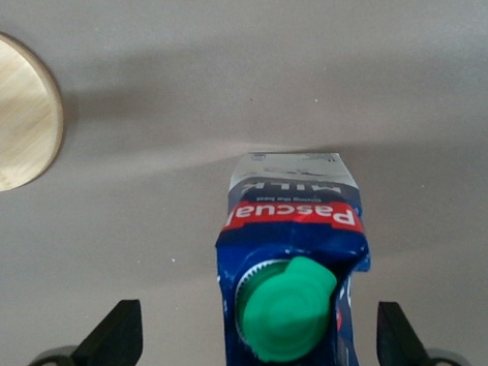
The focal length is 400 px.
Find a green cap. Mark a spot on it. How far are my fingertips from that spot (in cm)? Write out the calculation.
Where the fingertips would meet: at (259, 325), depth ~ 16.4 cm
Green cap: at (284, 306), depth ~ 13.4 cm
Ahead = object depth - fingertip depth = 13.4 - 16.4 = -3.0 cm
Right of the fingertips ~ 1.0 cm
Down from the fingertips ~ -1.8 cm
Total distance = sqrt(ahead**2 + right**2 + down**2) = sqrt((-3.0)**2 + 1.0**2 + (-1.8)**2) = 3.6 cm
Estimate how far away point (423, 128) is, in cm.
31.0
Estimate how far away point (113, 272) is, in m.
0.340
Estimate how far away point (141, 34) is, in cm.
29.3
